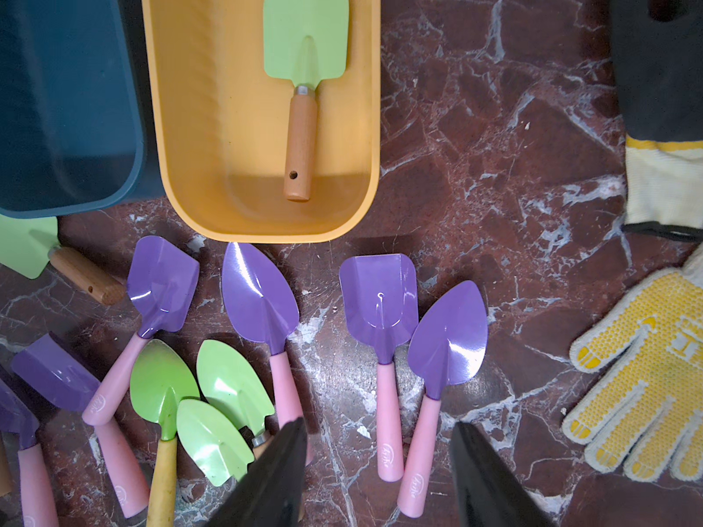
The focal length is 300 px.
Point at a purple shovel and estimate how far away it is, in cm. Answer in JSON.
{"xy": [376, 279], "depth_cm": 27.0}
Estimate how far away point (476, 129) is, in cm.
25.9
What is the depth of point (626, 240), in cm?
26.1
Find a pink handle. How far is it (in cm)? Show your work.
Position in the image: (98, 414)
Endpoints: (91, 425), (143, 338)
Size in pixels = √((143 - 91)² + (425 - 338)²) = 101 px
Real size ≈ 10.1 cm
Distance from the camera = focal length × real size / size in pixels = 300 × 10.1 / 101 = 30.0 cm
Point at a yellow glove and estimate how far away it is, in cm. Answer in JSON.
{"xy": [686, 324], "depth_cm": 25.7}
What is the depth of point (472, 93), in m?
0.255
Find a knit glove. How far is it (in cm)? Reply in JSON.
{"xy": [701, 68], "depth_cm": 21.6}
